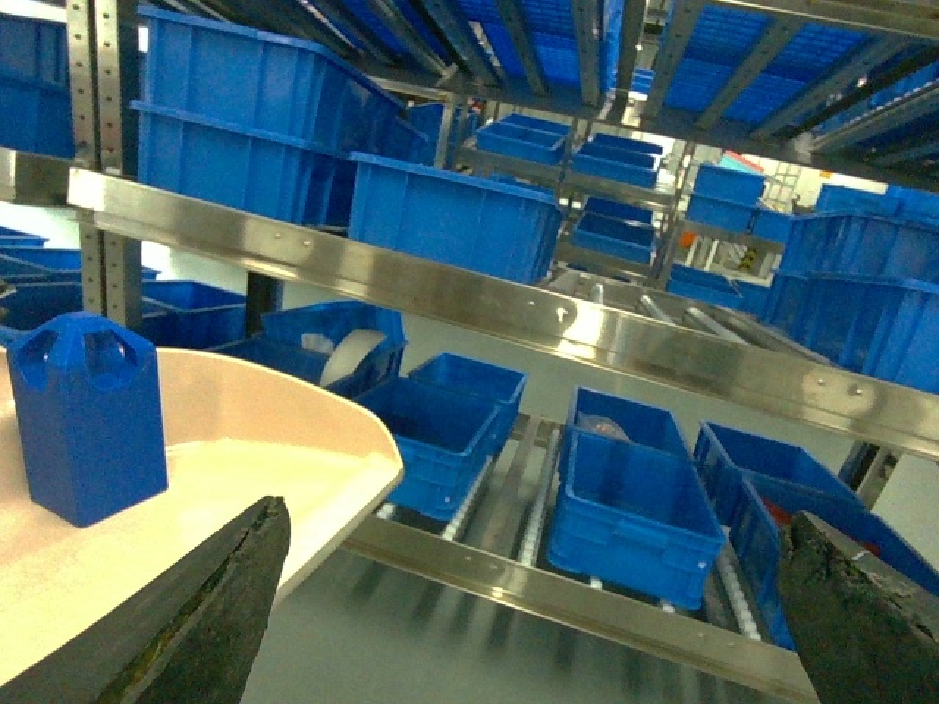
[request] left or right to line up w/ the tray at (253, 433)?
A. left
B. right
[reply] A.
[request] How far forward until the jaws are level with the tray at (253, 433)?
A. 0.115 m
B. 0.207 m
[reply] B.
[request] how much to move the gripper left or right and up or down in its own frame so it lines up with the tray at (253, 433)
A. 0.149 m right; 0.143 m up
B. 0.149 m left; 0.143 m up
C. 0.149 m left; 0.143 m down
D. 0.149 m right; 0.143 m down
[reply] C.
